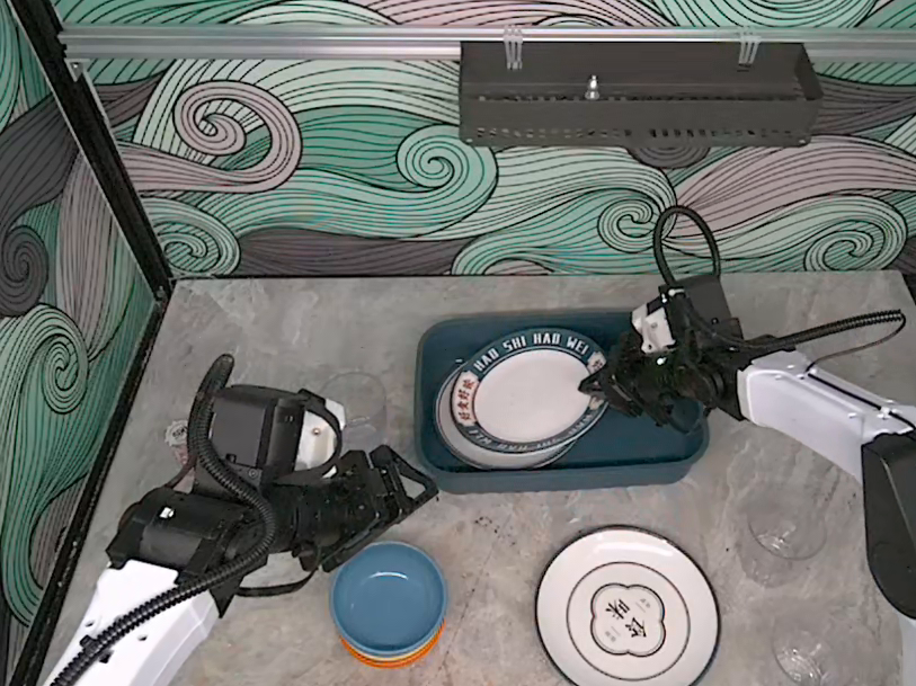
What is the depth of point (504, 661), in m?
0.876
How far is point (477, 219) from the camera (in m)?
1.202
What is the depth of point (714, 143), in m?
1.128
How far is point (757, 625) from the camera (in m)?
0.909
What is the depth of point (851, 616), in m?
0.909
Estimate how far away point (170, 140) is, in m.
1.106
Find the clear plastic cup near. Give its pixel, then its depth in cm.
(815, 656), 85.1 cm
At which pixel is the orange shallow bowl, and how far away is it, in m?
(365, 657), 0.809 m
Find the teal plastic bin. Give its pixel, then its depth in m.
(629, 452), 1.007 m
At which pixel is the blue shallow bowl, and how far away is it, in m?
(382, 600), 0.840 m
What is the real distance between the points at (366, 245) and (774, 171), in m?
0.606
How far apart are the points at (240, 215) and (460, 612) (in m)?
0.661
